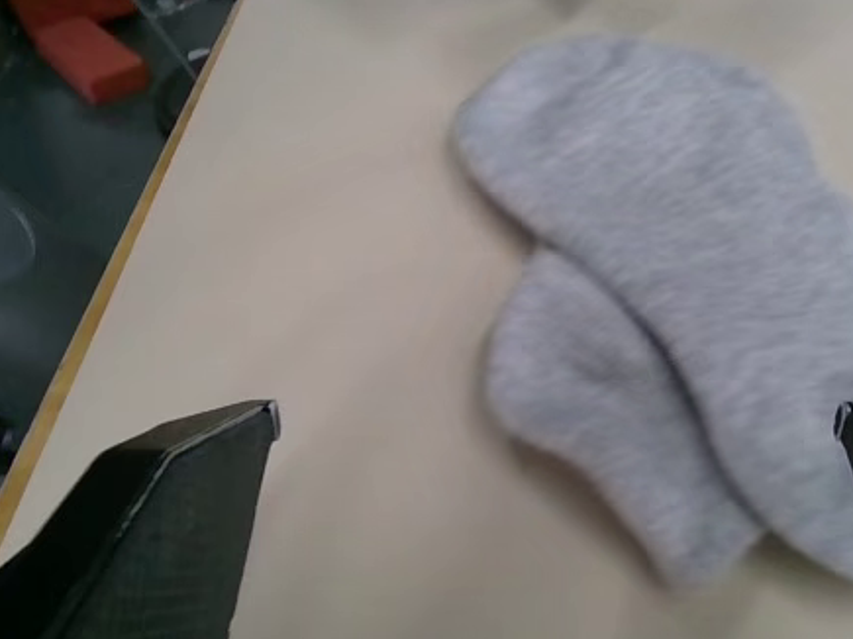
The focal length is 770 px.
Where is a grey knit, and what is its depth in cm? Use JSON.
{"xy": [581, 387], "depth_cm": 15.1}
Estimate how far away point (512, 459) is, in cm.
14.2
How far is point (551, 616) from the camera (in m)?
0.125
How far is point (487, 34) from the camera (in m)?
0.241
